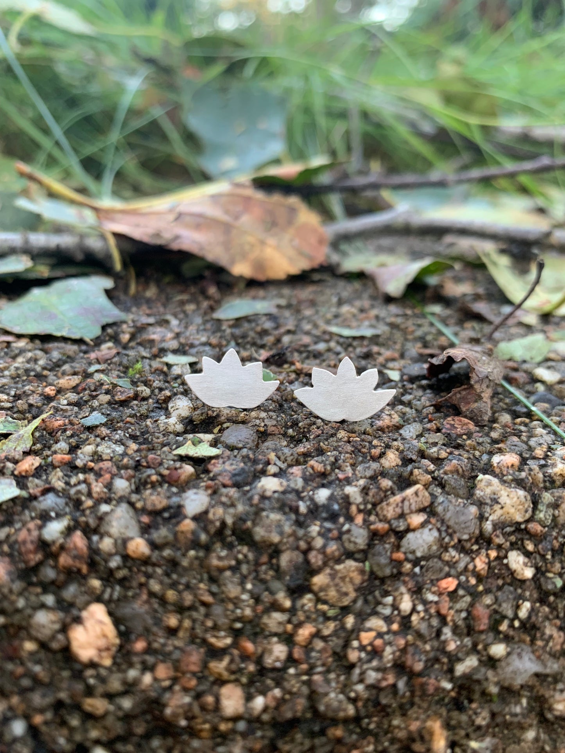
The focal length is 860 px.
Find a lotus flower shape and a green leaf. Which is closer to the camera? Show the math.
Lotus flower shape: pixel (344, 394), depth ≈ 11.9 cm
Green leaf: pixel (237, 127), depth ≈ 19.3 cm
Compare the depths: 11.9 < 19.3
Closer: lotus flower shape
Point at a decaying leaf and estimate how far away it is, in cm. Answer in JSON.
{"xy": [215, 226], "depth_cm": 15.3}
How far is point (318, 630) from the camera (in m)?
0.11
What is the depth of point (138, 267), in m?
0.16
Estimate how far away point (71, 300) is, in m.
0.14
